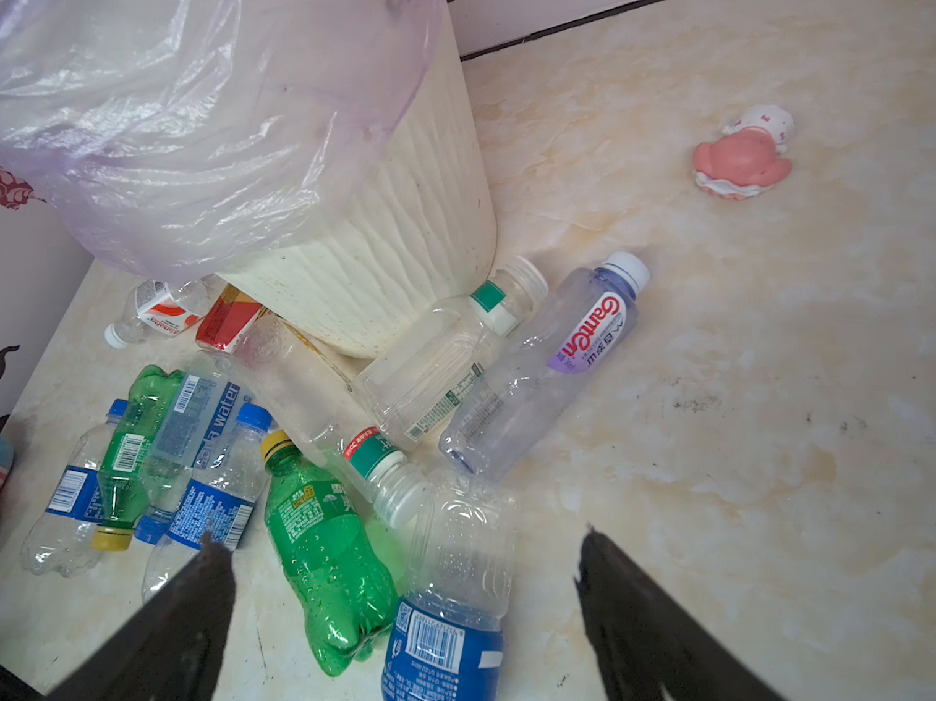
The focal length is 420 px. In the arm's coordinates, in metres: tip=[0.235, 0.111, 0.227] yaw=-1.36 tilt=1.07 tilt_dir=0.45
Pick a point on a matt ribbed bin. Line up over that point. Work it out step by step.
Matt ribbed bin: at (407, 246)
Where the gripper would land: (547, 591)
Error right in the picture ≈ -0.041 m
Error up in the picture ≈ 0.180 m
Picture right, in the arm's axes = (cos(yaw), sin(yaw)) = (cos(-1.36), sin(-1.36)) = (0.209, -0.978)
Picture up, in the arm's axes = (-sin(yaw), cos(yaw)) = (0.978, 0.209)
Move = error right × picture right + error up × picture up = -0.041 × (0.209, -0.978) + 0.180 × (0.978, 0.209) = (0.167, 0.078) m
Goal = tip + move = (0.235, 0.111) + (0.167, 0.078) = (0.402, 0.189) m
Length of the move = √(0.167² + 0.078²) = 0.184 m
Lined up before the move (within 0.02 m)? 0.184 ≥ 0.02, so no
